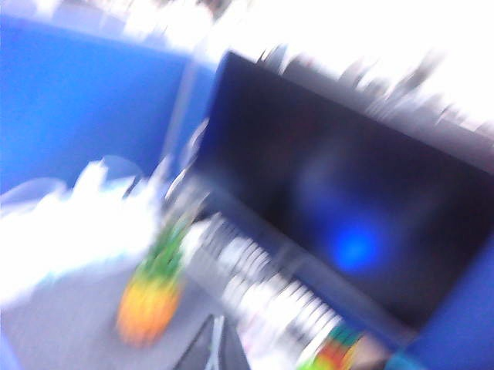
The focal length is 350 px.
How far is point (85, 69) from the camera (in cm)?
78.5
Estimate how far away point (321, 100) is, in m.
0.659
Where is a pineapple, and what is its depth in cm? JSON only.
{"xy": [151, 293], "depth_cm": 61.5}
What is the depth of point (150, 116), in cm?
100.8
